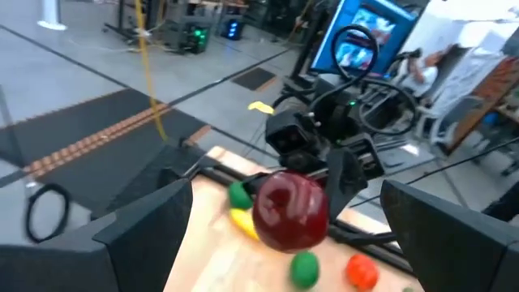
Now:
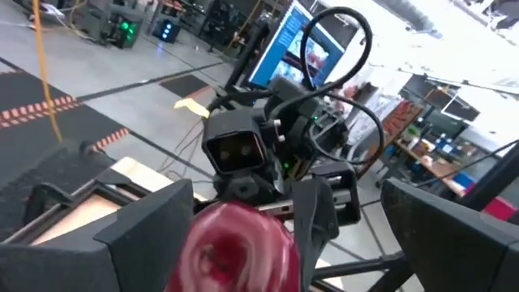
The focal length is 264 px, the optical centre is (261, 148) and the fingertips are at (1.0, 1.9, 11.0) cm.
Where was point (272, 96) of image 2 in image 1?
[316, 91]
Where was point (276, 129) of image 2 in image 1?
[312, 119]
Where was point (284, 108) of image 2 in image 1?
[318, 102]
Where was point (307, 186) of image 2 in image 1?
[335, 154]
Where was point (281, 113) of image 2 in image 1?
[317, 106]
